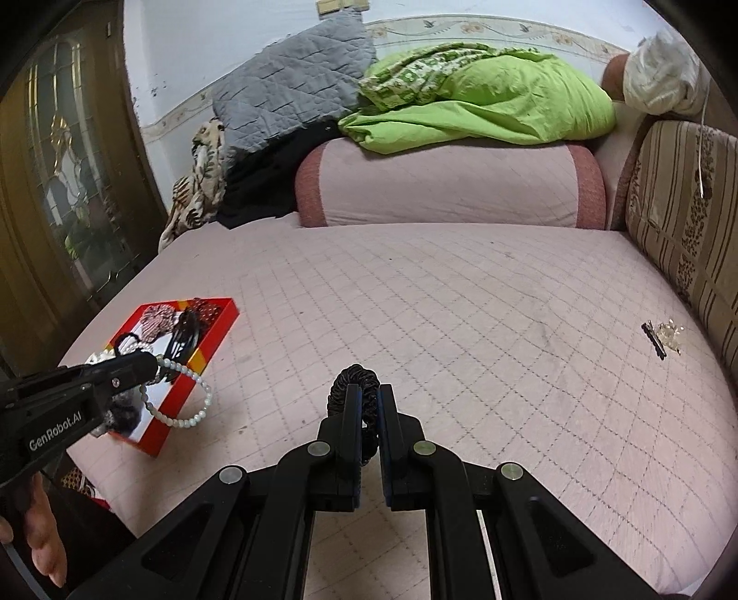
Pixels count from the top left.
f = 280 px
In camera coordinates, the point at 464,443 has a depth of 0.214m.
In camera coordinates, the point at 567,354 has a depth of 0.256m.
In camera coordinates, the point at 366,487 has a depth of 0.198m.
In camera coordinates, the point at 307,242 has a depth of 0.591m.
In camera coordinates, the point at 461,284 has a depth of 0.390m.
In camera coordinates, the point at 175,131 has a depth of 0.865m.
